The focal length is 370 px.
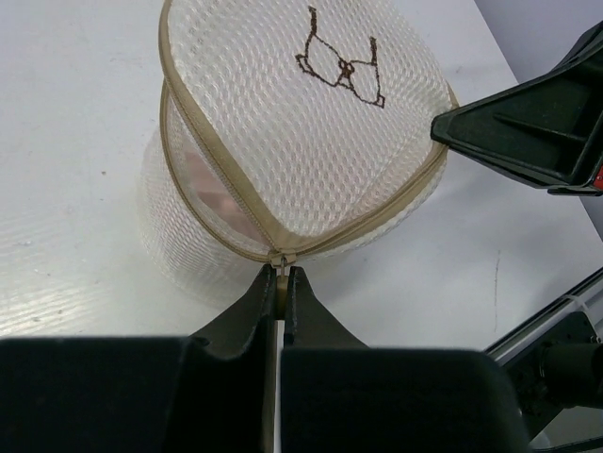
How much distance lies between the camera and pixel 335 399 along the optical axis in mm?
30

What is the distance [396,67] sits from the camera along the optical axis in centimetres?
19.9

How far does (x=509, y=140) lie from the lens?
21.3 cm

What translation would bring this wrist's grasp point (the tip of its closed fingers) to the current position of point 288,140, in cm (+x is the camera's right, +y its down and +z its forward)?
(0.1, -5.4, 0.1)

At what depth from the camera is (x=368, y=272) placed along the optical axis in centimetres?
36.8

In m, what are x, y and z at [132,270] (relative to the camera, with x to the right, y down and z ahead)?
(-0.130, 0.032, 0.285)

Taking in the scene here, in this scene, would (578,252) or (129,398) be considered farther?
(578,252)

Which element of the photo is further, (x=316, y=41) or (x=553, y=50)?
(x=553, y=50)

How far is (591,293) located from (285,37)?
54.1cm

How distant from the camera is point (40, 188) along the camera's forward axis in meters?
0.277

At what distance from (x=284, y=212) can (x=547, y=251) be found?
18.99 inches

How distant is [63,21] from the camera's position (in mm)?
322

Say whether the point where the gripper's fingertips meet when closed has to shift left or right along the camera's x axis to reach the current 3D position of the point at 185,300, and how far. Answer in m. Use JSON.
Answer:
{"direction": "left", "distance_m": 0.086}

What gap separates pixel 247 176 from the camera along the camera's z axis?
13.9cm

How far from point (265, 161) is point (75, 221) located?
0.688ft

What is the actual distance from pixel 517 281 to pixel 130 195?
1.442 ft

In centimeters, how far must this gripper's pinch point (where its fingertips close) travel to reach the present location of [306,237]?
1.8

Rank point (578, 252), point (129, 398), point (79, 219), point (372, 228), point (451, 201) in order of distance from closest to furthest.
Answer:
point (129, 398), point (372, 228), point (79, 219), point (451, 201), point (578, 252)

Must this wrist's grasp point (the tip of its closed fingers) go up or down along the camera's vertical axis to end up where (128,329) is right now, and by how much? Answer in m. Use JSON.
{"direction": "down", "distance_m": 0.057}

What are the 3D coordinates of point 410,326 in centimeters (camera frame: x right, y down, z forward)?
(11.1, 9.7, 36.9)

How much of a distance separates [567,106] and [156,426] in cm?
25.4

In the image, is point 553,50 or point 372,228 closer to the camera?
point 372,228

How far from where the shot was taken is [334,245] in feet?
0.500

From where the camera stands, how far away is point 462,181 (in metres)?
0.458

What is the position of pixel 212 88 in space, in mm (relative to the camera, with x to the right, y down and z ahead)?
(-34, -54, 140)

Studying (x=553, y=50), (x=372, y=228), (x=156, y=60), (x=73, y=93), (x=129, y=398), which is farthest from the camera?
(x=553, y=50)

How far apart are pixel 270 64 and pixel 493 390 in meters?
0.152
